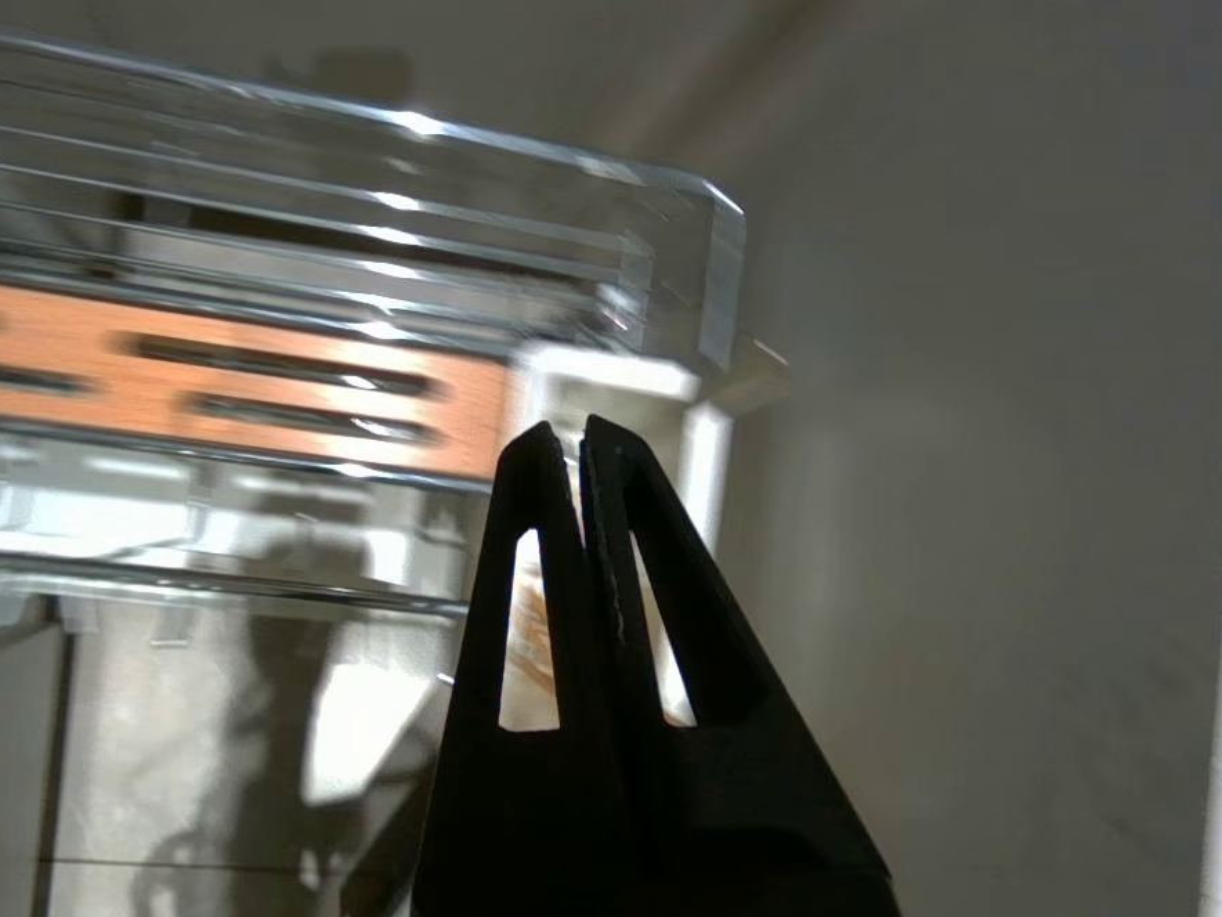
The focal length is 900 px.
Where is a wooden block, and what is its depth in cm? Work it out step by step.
Position in the image: (60, 353)
Endpoints: (48, 425), (64, 296)
Size in the image = sqrt((64 - 48)^2 + (425 - 296)^2) = 130 px
Physical size: about 4.7 cm
Distance from the camera = focal length * physical size / size in the image = 900 * 4.7 / 130 = 32.5 cm
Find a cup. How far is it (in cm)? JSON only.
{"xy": [614, 381], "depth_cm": 34.6}
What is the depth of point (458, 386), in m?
0.34
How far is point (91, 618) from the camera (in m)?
0.85
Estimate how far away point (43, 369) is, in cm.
31.6
